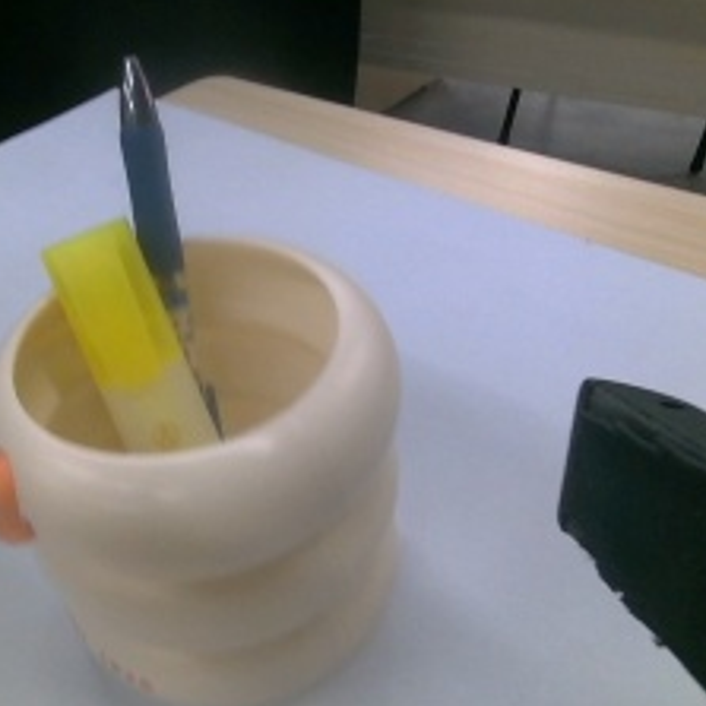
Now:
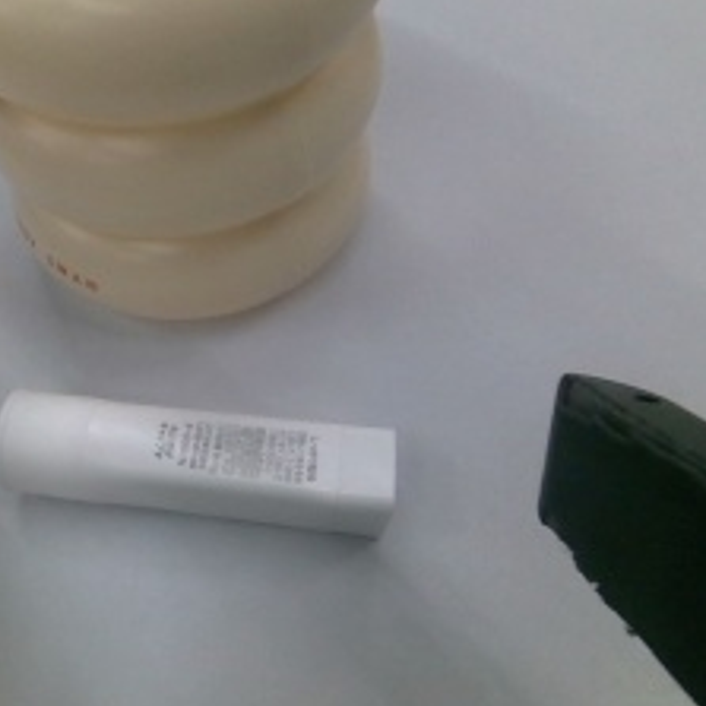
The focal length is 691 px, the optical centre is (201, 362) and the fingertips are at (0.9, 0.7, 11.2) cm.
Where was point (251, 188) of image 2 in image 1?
[297, 607]
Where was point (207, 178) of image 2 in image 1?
[255, 607]
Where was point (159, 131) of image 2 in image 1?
[205, 581]
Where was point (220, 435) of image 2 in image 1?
out of view
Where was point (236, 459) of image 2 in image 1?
out of view
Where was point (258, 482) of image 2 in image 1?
out of view
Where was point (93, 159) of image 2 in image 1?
[147, 593]
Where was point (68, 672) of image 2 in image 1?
out of view
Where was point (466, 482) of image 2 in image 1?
out of view
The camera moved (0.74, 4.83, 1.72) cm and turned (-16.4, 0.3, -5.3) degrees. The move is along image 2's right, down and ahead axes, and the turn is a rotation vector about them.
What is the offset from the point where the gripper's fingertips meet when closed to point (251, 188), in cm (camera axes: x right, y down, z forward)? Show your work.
Same point in image 1: (297, 607)
Lens distortion: small
Without the rotation = (297, 607) rotated by (16.4, -0.3, 5.3) degrees = (275, 407)
Disparity in y = 407 - 188 = 219 px
Pixels from centre = 407 - 362 = 45 px
Depth = (focal length · move down - pixels from centre · move ahead) / disparity = (691 · 4.83 - 45 · 1.72) / 219 = (3337.53 - 77.4) / 219 = 3260.13 / 219 = 14.9 cm
Right of the camera = (x - centre x) · depth / focal length = (251 - 201) · 14.9 / 691 = 1.1 cm
Down from the camera = (y - centre y) · depth / focal length = (188 - 362) · 14.9 / 691 = -3.8 cm
From the fingertips = (right, down, depth) - fingertips = (1.1, -3.8, 14.9) - (0.9, 0.7, 11.2) = (0.2, -4.5, 3.7) cm
Between the fingers? no
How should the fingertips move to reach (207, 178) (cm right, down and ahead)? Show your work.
Same point in image 1: (255, 607)
Lens distortion: small
Without the rotation = (255, 607) rotated by (16.4, -0.3, 5.3) degrees = (236, 403)
Disparity in y = 403 - 178 = 225 px
Pixels from centre = 403 - 362 = 41 px
Depth = (focal length · move down - pixels from centre · move ahead) / disparity = (691 · 4.83 - 41 · 1.72) / 225 = (3337.53 - 70.52) / 225 = 3267.01 / 225 = 14.5 cm
Right of the camera = (x - centre x) · depth / focal length = (207 - 201) · 14.5 / 691 = 0.1 cm
Down from the camera = (y - centre y) · depth / focal length = (178 - 362) · 14.5 / 691 = -3.9 cm
From the fingertips = (right, down, depth) - fingertips = (0.1, -3.9, 14.5) - (0.9, 0.7, 11.2) = (-0.8, -4.6, 3.3) cm
Between the fingers? no
